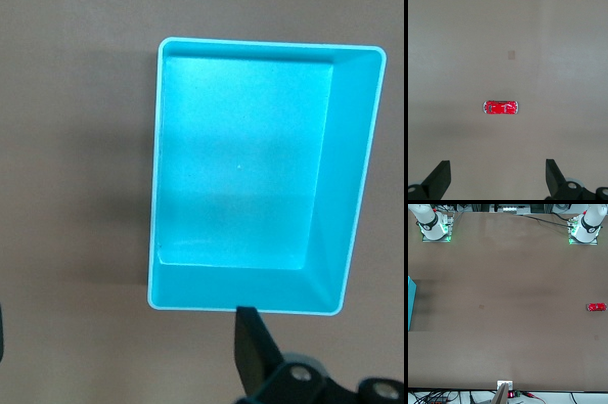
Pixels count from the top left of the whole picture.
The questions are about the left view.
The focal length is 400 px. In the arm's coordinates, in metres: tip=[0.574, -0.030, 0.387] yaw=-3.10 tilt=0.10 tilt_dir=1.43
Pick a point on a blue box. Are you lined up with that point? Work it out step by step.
Blue box: at (351, 182)
Where the gripper would land: (142, 157)
Error right in the picture ≈ 0.242 m
Error up in the picture ≈ -0.016 m
Picture right, in the arm's axes = (cos(yaw), sin(yaw)) = (cos(-3.10), sin(-3.10)) = (-0.999, -0.042)
Picture up, in the arm's axes = (-sin(yaw), cos(yaw)) = (0.042, -0.999)
Move = error right × picture right + error up × picture up = 0.242 × (-0.999, -0.042) + (-0.016) × (0.042, -0.999) = (-0.242, 0.006) m
Goal = tip + move = (0.574, -0.030) + (-0.242, 0.006) = (0.332, -0.024) m
Length of the move = √((-0.242)² + 0.006²) = 0.242 m
Lined up (within 0.02 m)? 0.242 ≥ 0.02, so no
